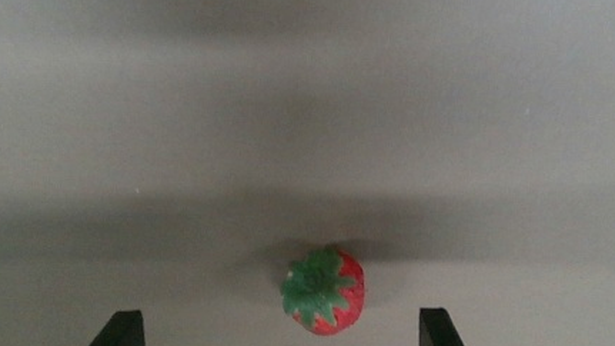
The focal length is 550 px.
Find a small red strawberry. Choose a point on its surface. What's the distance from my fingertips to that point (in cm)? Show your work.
Where the fingertips would meet: at (282, 328), depth ~ 16.4 cm
Small red strawberry: at (326, 290), depth ~ 20.3 cm
Ahead = object depth - fingertip depth = 20.3 - 16.4 = 3.9 cm
Right of the fingertips ~ 1.3 cm
Down from the fingertips ~ 0.1 cm
Distance = sqrt(ahead**2 + right**2 + down**2) = sqrt(3.9**2 + 1.3**2 + 0.1**2) = 4.1 cm
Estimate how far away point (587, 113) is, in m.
0.19
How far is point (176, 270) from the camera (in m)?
0.23
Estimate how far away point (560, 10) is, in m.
0.18
